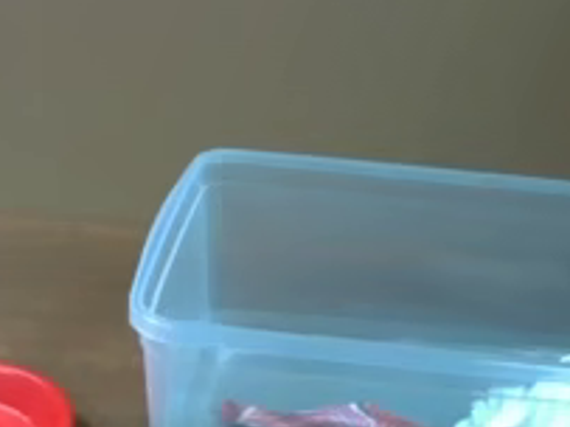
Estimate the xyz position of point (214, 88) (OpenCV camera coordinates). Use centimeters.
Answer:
(-4.5, -8.0, 59.7)

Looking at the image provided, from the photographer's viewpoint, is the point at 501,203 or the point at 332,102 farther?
the point at 332,102

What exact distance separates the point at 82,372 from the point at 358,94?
25.5 cm

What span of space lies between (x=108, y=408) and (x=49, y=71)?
9.92 inches

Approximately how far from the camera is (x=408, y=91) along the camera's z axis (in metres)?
0.595

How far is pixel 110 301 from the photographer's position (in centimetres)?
53.2

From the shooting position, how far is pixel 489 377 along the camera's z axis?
0.987 feet

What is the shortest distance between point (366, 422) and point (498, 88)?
335 mm

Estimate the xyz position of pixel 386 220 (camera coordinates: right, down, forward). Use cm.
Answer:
(5.3, 0.4, 47.5)

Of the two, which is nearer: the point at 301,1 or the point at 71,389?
the point at 71,389

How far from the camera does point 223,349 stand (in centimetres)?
30.3

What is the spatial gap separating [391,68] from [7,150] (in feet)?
0.854

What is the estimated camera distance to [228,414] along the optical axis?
321 millimetres

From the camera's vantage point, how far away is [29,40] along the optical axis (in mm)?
587

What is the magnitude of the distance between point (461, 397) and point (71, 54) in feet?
1.252

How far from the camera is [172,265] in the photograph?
0.380 m

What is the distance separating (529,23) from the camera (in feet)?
1.892

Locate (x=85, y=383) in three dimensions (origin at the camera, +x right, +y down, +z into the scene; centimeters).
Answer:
(-10.0, 8.5, 45.5)

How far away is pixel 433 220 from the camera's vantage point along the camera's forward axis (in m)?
0.473

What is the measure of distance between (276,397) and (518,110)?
0.351 metres
